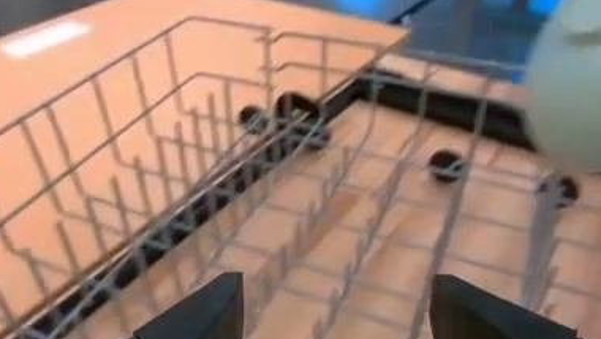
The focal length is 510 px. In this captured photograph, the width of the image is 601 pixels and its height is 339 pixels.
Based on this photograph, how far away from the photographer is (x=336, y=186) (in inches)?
25.16

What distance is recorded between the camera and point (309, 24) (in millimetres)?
1102

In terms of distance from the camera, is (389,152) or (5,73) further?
(5,73)

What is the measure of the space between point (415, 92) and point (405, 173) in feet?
0.578

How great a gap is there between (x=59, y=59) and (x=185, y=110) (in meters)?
0.381

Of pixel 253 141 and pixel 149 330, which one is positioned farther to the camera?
pixel 253 141

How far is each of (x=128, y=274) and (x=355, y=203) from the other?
27.1 centimetres

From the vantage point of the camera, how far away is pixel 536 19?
3192 millimetres

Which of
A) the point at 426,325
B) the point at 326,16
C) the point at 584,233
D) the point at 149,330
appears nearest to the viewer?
the point at 149,330

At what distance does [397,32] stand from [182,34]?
0.440 m

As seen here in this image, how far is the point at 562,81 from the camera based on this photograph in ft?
0.633

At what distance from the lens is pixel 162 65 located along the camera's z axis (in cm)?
94.4

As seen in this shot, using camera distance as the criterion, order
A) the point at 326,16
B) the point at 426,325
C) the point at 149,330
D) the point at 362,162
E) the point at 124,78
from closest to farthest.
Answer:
the point at 149,330 < the point at 426,325 < the point at 362,162 < the point at 124,78 < the point at 326,16

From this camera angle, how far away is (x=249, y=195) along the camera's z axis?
63.0 centimetres

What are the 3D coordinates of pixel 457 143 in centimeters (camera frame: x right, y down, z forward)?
(21.6, -3.5, 71.4)

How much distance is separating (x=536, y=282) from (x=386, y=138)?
0.296 meters

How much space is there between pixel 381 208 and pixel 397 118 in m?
0.221

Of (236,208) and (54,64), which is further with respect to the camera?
(54,64)

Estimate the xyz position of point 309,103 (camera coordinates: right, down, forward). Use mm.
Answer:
(12, -93, 744)

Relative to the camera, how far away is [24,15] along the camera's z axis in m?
3.399

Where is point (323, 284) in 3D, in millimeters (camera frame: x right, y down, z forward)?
(23, 117, 514)

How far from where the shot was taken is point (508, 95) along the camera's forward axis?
0.809m

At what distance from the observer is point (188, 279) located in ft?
1.706
